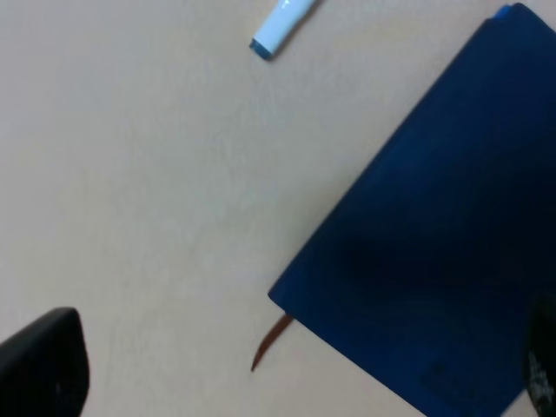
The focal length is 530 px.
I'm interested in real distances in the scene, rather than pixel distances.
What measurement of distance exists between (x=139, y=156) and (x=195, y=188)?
3.5cm

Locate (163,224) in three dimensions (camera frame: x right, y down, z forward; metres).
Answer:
(-0.068, 0.007, 0.301)

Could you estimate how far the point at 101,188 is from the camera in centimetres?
29.6

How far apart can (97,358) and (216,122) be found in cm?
20.9

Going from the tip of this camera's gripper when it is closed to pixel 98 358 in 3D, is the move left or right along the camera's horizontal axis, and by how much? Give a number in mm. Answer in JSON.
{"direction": "left", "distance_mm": 37}

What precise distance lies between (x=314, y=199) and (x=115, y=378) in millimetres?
206

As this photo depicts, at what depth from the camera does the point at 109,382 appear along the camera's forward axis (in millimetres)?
102

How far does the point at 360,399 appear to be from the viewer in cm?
32.6

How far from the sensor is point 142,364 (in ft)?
1.04

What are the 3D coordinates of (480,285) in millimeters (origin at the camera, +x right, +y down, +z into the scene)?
(114, 42, 305)

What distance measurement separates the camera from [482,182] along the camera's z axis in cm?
29.3

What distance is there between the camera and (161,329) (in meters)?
0.31

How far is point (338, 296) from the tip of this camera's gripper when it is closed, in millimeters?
183

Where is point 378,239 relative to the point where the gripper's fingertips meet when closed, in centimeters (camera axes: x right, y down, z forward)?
(5.1, -1.4, 17.4)

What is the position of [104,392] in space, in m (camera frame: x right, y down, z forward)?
(-0.033, 0.034, 0.100)

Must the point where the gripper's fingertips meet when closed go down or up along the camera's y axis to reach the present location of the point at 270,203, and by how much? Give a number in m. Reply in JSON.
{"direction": "up", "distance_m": 0.035}

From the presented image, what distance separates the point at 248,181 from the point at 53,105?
0.11 metres

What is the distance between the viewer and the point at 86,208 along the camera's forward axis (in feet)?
0.98

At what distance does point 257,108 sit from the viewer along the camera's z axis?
0.29 meters

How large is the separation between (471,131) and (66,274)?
0.24m

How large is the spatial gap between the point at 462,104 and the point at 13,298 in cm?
27.5

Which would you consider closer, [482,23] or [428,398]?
[482,23]

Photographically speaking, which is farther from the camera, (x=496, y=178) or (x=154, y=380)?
(x=154, y=380)

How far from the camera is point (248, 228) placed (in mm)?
303
